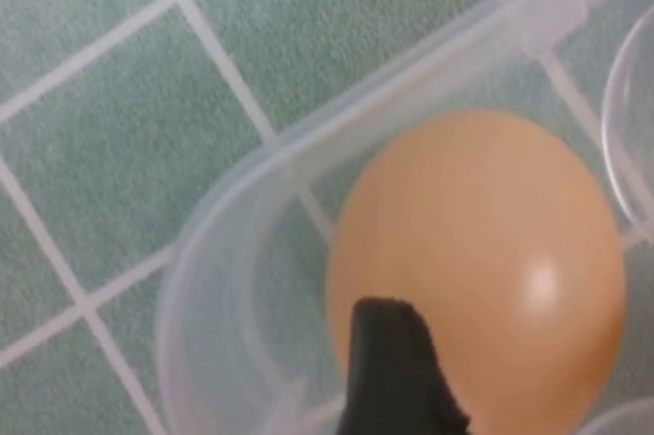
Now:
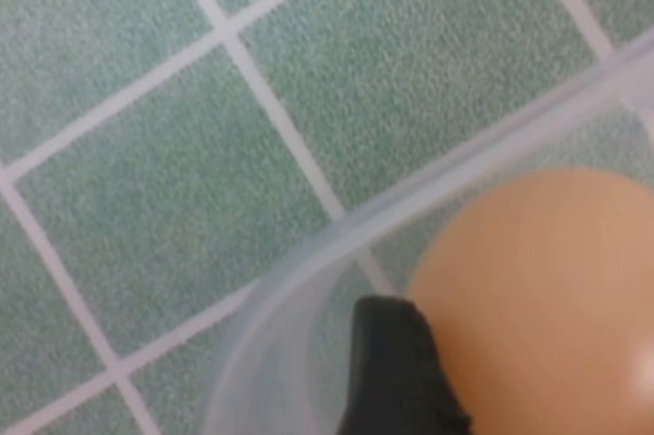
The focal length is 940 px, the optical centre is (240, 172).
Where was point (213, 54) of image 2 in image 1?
[169, 14]
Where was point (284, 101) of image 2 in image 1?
[233, 56]
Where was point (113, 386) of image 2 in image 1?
[82, 319]
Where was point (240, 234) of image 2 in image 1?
[195, 177]
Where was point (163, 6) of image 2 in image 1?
out of view
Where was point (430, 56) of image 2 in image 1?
[362, 14]
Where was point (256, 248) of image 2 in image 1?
[209, 189]
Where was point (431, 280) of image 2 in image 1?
[357, 204]
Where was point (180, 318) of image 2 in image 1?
[141, 254]
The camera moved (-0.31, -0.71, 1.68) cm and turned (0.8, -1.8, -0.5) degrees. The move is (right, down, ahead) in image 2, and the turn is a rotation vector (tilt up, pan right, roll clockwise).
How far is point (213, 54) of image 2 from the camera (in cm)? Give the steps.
Match in image 1: (169, 14)
Lens distortion: small
With the camera's turn undone = (169, 14) rotated by (-0.8, 1.8, 0.5) degrees = (200, 27)
Shift in y = 27 - 54 = -27 px
Pixels from centre = 27 - 172 = -145 px
Depth = (focal length * move down - pixels from centre * move ahead) / shift = (940 * (-0.71) - (-145) * 1.68) / (-27) = (-667.4 - (-243.6)) / (-27) = -423.8 / (-27) = 15.7 cm
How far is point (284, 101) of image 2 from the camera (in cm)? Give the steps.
Match in image 1: (233, 56)
Lens distortion: small
With the camera's turn undone = (233, 56) rotated by (-0.8, 1.8, 0.5) degrees = (263, 69)
Shift in y = 69 - 101 = -32 px
Pixels from centre = 69 - 172 = -103 px
Depth = (focal length * move down - pixels from centre * move ahead) / shift = (940 * (-0.71) - (-103) * 1.68) / (-32) = (-667.4 - (-173.04)) / (-32) = -494.36 / (-32) = 15.4 cm
